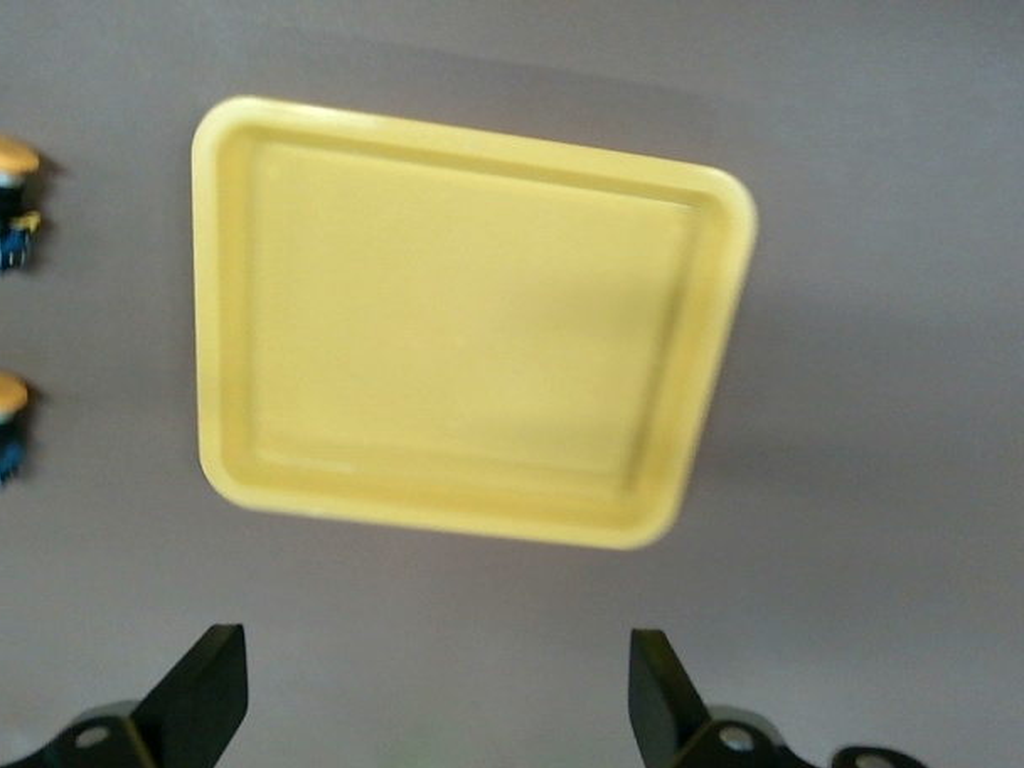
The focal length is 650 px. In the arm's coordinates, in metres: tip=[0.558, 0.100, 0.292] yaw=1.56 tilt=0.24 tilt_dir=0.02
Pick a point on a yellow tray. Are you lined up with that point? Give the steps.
Yellow tray: pixel (464, 327)
Going straight down, the gripper lands at: (465, 341)
Error right in the image ≈ -0.001 m
Error up in the image ≈ 0.010 m
Image right, in the arm's axes = (cos(yaw), sin(yaw)) = (cos(1.56), sin(1.56)) = (0.011, 1.000)
Image up, in the arm's axes = (-sin(yaw), cos(yaw)) = (-1.000, 0.011)
Move = error right × image right + error up × image up = -0.001 × (0.011, 1.000) + 0.010 × (-1.000, 0.011) = (-0.010, -0.001) m
Goal = tip + move = (0.558, 0.100) + (-0.010, -0.001) = (0.548, 0.099) m
Length of the move = √((-0.010)² + (-0.001)²) = 0.010 m
Lined up (within 0.02 m)? 0.010 < 0.02, so yes
